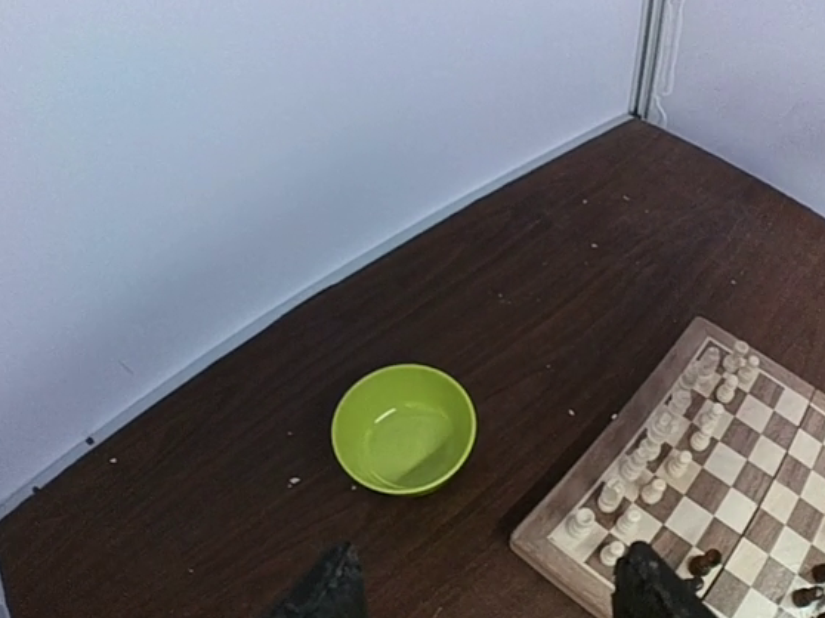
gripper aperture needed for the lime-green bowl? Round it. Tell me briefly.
Best guess: 0.11 meters.
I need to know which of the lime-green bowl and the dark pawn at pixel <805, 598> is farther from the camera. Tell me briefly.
The lime-green bowl is further away.
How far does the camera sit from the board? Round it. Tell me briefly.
I'd estimate 0.34 meters.
